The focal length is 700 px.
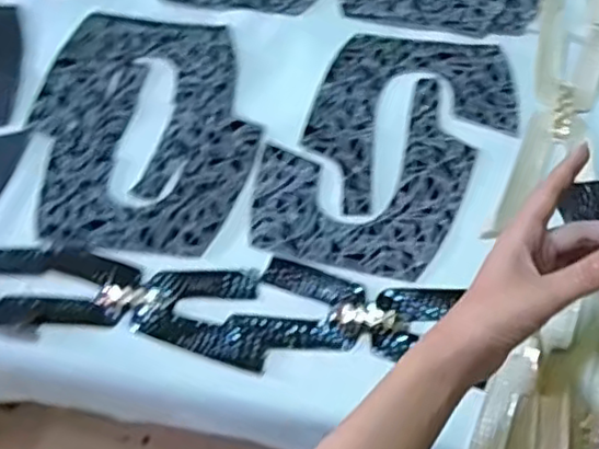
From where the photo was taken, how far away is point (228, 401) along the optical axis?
595mm

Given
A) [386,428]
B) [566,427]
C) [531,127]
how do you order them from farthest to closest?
[531,127]
[566,427]
[386,428]

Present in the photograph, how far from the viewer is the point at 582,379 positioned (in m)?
0.509

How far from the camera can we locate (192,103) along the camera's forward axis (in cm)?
68.9

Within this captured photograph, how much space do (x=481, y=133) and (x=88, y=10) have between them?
412 millimetres

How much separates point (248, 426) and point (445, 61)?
0.356m

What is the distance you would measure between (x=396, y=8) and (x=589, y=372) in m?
0.386

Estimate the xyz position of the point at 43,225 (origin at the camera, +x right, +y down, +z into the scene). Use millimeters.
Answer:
(-216, -3, 680)

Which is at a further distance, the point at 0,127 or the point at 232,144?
the point at 0,127

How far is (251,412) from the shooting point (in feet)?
1.947

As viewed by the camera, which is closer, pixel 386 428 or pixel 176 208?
pixel 386 428

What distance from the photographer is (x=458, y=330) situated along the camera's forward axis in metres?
0.384

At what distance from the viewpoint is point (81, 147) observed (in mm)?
707

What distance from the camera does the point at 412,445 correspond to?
1.268 feet

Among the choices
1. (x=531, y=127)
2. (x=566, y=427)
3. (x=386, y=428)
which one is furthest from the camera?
(x=531, y=127)

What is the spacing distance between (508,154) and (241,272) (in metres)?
0.248

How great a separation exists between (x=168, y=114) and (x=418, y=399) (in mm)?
413

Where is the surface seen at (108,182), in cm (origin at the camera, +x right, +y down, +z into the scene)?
(-16.5, -4.1, 68.5)

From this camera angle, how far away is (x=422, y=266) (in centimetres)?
57.9

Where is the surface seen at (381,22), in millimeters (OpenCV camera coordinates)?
(80, -198, 673)

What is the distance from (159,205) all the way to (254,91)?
13.3cm

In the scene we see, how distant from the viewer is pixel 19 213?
0.691 m

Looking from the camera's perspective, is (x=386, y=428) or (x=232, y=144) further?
(x=232, y=144)
